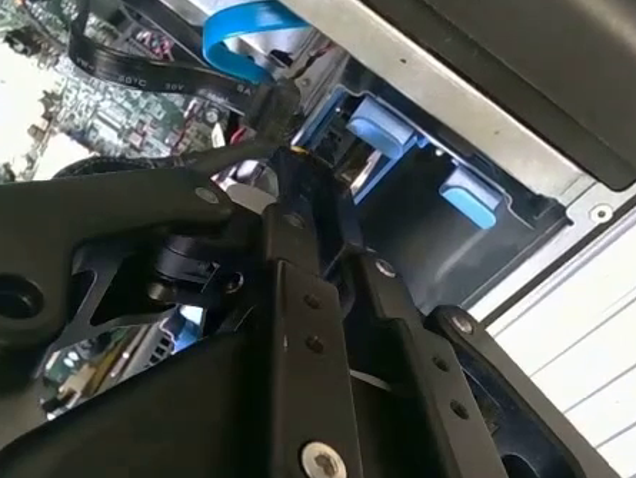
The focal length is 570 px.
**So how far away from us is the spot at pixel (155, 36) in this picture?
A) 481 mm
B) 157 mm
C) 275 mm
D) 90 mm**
C

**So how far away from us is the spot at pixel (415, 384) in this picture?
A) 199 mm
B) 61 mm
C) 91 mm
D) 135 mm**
C

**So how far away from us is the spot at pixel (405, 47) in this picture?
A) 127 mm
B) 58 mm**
A

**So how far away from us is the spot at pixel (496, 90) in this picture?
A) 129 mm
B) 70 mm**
A

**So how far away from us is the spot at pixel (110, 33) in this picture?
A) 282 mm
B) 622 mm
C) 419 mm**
A

